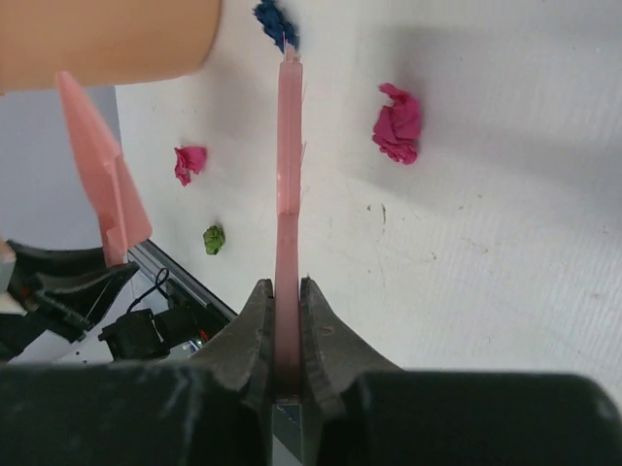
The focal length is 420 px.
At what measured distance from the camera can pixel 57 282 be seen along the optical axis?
37.7cm

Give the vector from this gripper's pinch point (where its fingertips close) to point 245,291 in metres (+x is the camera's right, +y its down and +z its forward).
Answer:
(-0.082, 0.062, 0.419)

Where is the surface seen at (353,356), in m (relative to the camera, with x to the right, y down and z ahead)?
(0.008, 0.023, 0.079)

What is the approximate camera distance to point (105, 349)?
0.65 m

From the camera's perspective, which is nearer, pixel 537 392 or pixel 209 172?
pixel 537 392

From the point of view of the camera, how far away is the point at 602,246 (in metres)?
0.25

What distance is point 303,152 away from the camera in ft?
1.36

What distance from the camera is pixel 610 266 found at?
0.25 m

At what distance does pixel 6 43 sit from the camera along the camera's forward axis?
337 millimetres

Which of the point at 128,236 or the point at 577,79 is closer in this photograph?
the point at 577,79

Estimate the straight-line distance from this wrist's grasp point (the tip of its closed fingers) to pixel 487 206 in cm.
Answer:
20.0

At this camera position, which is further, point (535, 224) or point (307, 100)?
point (307, 100)

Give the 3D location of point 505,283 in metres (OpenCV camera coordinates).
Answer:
(0.136, 0.036, 0.300)

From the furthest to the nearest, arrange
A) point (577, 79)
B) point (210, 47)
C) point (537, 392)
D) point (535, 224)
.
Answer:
point (210, 47) → point (535, 224) → point (577, 79) → point (537, 392)

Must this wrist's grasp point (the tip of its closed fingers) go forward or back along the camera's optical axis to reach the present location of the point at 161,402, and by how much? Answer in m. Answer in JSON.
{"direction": "back", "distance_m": 0.118}

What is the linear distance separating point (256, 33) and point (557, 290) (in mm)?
353

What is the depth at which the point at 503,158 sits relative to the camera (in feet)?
0.92

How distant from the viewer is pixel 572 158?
0.825 feet

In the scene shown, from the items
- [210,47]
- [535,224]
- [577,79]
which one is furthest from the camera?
[210,47]

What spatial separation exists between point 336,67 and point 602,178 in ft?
0.70

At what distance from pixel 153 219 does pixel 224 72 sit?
1.225 ft

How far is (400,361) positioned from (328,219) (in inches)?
5.89

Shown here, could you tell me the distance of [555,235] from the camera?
268mm

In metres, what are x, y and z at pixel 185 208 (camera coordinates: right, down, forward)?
(-0.198, -0.039, 0.640)

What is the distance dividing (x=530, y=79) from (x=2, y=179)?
80.3cm

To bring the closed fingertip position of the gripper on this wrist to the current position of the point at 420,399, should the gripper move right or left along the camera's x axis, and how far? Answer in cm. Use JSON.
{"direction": "right", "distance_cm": 1.8}

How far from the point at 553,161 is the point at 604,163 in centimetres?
2.6
